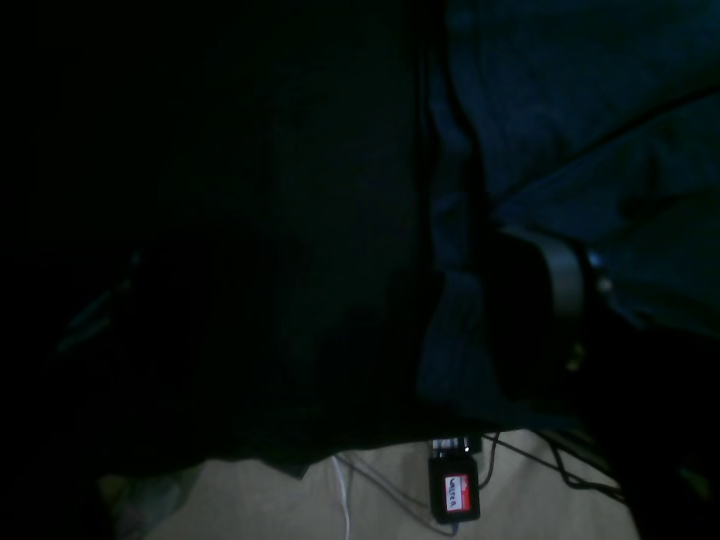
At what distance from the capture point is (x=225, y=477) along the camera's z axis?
879 millimetres

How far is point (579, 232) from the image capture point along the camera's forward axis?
17.7cm

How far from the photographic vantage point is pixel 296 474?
0.898m

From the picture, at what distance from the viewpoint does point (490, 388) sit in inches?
6.81

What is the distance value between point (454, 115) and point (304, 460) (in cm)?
15.9

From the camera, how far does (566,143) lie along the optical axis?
0.586 feet

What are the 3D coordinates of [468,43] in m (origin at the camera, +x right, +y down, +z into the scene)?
(0.046, -0.096, 0.175)

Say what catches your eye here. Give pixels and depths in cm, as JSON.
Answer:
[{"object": "red label", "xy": [455, 489], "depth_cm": 85.8}, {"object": "shirt", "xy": [656, 112], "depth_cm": 19.2}]

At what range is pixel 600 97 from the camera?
0.609 ft

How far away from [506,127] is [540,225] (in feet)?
0.143

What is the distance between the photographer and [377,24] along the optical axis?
175 millimetres

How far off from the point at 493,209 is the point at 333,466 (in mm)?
880

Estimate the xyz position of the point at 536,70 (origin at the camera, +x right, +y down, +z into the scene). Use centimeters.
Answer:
(7.7, -8.7, 17.9)

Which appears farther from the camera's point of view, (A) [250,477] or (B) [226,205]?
(A) [250,477]

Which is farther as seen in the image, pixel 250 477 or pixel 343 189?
pixel 250 477

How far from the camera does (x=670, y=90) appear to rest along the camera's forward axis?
0.195m
